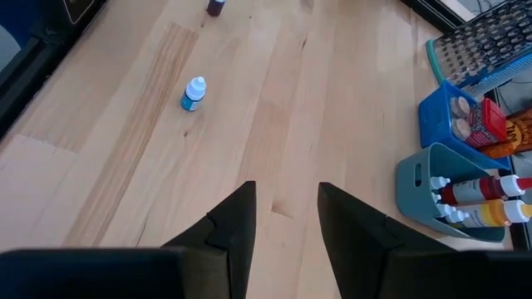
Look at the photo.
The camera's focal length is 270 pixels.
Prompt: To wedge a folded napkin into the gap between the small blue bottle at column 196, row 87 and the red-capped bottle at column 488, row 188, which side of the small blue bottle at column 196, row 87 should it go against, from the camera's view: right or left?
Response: right

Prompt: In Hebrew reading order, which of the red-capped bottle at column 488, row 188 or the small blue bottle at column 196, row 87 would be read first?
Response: the red-capped bottle

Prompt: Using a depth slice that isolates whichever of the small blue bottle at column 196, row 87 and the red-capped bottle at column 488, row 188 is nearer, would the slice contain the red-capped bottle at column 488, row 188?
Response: no

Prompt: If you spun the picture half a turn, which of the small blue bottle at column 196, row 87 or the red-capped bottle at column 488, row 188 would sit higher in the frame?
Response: the red-capped bottle

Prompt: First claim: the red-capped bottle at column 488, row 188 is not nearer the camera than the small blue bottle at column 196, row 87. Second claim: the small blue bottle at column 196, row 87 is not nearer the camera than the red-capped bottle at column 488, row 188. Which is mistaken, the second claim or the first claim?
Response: the second claim

